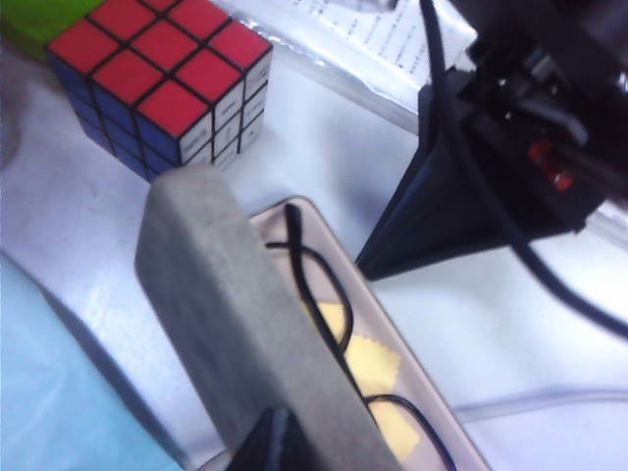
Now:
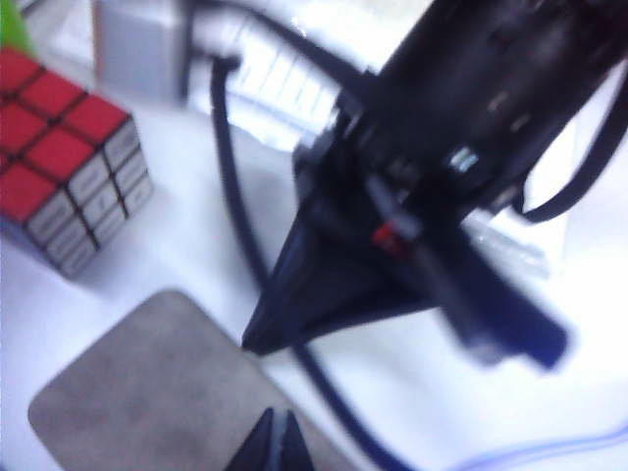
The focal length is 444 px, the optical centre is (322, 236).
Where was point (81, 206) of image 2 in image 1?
[217, 131]
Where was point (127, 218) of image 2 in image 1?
[238, 153]
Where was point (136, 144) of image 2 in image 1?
[266, 79]
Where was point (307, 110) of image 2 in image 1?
[408, 69]
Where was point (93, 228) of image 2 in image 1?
[216, 156]
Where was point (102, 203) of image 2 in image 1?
[228, 132]
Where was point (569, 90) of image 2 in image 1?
out of view
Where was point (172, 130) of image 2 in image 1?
[279, 73]
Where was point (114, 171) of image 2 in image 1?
[245, 101]
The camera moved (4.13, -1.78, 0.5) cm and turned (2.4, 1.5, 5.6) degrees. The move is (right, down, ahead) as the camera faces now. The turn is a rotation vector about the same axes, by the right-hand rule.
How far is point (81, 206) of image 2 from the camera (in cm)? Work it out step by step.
Match in image 1: (217, 131)
Lens distortion: small
Corrected for the turn = (217, 131) rotated by (-2.4, -1.5, -5.6) degrees = (197, 161)
Shift in x = 197 − 81 = 116 px
Pixels from centre = 197 − 322 = -125 px
Depth = (focal length × move right − pixels from centre × move ahead) ÷ shift = (444 × 4.13 − (-125) × 0.5) ÷ 116 = (1833.72 − (-62.5)) ÷ 116 = 1896.22 ÷ 116 = 16.3 cm
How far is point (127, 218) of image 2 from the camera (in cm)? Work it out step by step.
Match in image 1: (238, 153)
Lens distortion: small
Corrected for the turn = (238, 153) rotated by (-2.4, -1.5, -5.6) degrees = (220, 181)
Shift in x = 220 − 127 = 93 px
Pixels from centre = 220 − 322 = -102 px
Depth = (focal length × move right − pixels from centre × move ahead) ÷ shift = (444 × 4.13 − (-102) × 0.5) ÷ 93 = (1833.72 − (-51)) ÷ 93 = 1884.72 ÷ 93 = 20.3 cm
